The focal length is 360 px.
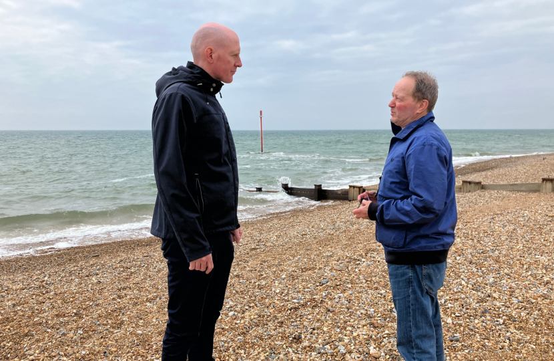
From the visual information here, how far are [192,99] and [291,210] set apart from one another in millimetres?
11242

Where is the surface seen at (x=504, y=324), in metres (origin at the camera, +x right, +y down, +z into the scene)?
(2.01, 1.27, 3.19)

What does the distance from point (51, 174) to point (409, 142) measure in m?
26.4

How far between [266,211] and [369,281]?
890 cm

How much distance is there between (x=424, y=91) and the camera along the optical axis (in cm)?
208

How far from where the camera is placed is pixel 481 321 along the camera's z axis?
3.27 metres

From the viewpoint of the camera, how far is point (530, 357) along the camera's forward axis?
8.89ft

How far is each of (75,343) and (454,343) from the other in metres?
3.45

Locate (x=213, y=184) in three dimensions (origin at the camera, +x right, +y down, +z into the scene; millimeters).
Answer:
(-360, 25, 2066)

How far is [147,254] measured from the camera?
7438 mm

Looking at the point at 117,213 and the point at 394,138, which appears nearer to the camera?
the point at 394,138

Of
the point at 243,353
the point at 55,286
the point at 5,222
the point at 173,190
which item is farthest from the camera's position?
the point at 5,222

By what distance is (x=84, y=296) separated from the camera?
16.2 ft

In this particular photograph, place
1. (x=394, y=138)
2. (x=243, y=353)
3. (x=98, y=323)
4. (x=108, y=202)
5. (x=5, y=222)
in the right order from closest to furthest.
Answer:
(x=394, y=138)
(x=243, y=353)
(x=98, y=323)
(x=5, y=222)
(x=108, y=202)

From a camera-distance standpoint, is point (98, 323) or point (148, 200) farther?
point (148, 200)

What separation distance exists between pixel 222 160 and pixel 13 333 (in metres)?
3.43

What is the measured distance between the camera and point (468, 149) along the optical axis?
4209 centimetres

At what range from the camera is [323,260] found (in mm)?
5297

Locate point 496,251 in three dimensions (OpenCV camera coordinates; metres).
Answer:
(2.97, 0.96, 4.91)

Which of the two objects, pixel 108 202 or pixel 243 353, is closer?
pixel 243 353

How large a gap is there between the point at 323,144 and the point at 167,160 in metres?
61.7

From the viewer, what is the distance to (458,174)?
20484 millimetres

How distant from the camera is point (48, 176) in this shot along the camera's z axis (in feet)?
73.9
